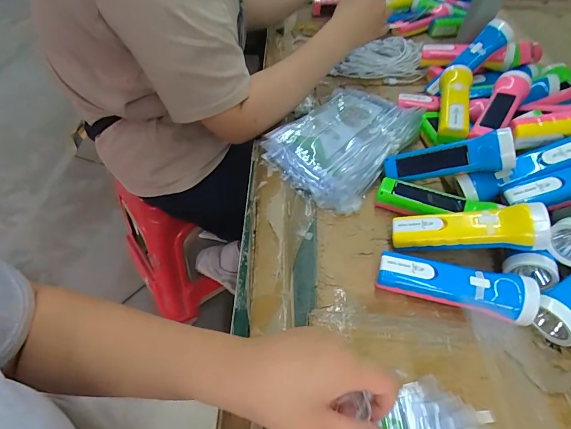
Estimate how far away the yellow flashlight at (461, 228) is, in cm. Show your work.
Edges: (392, 225), (550, 225)
True size ~ 18.7 cm
Size in pixels = 550 - 392 = 158 px
Focal length ~ 340 px
Distance from the camera = focal length * true size / size in pixels = 340 * 18.7 / 158 = 40.2 cm
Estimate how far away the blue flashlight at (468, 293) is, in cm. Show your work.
Edges: (379, 263), (539, 305)
True size ~ 18.6 cm
Size in pixels = sqrt((539 - 379)**2 + (305 - 263)**2) = 165 px
Distance from the camera = focal length * true size / size in pixels = 340 * 18.6 / 165 = 38.3 cm
